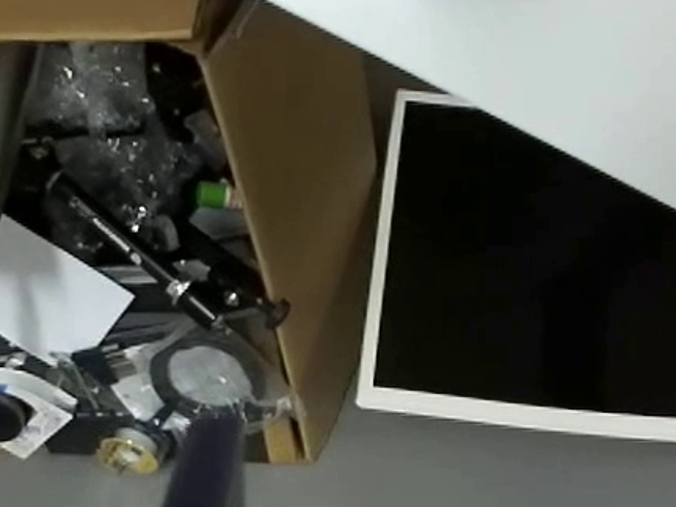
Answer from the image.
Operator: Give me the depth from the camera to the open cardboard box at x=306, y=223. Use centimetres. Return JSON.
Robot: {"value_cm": 106.7}
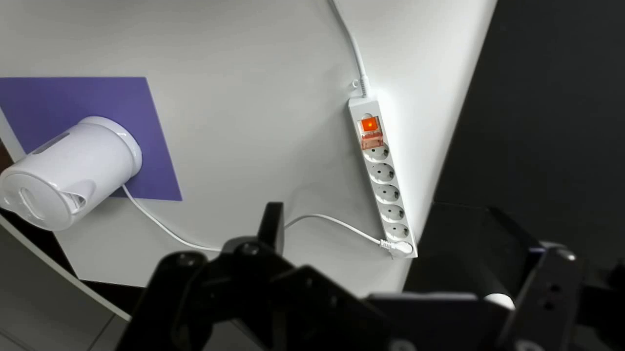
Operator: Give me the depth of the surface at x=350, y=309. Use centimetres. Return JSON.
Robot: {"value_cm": 8.2}
